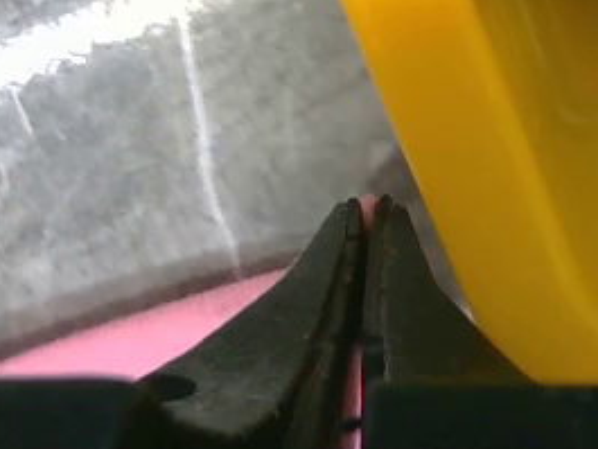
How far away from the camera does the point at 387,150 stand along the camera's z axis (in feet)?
0.503

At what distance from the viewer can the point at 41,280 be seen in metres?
0.174

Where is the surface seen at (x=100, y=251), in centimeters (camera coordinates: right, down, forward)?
(-3.6, 0.5, 17.0)

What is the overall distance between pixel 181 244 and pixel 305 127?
0.033 meters

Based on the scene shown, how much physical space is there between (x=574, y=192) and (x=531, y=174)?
2.6cm

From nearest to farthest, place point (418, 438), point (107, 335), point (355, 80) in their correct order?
point (418, 438) < point (355, 80) < point (107, 335)

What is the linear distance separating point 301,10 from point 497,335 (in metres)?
0.075

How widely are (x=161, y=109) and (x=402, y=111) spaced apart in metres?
0.080

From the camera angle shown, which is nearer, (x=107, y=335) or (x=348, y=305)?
(x=348, y=305)

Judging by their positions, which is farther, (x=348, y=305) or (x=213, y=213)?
(x=213, y=213)

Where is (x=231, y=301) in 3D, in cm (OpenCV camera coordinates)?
(-1.2, 1.4, 16.8)

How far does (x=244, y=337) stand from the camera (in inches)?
3.64

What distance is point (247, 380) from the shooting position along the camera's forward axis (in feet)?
0.263

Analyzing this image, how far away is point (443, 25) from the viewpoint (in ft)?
0.266

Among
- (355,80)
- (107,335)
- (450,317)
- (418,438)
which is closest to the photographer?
(418,438)

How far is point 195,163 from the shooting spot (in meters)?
0.160

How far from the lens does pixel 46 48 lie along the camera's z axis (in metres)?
0.157

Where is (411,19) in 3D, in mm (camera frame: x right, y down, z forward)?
(11, -19, 81)

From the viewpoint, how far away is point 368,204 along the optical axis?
0.515 feet

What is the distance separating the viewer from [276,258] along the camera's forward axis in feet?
0.540

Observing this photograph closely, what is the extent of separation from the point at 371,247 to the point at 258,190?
4.2 centimetres

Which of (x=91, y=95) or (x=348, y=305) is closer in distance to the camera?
(x=348, y=305)

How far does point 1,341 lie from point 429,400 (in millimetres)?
160
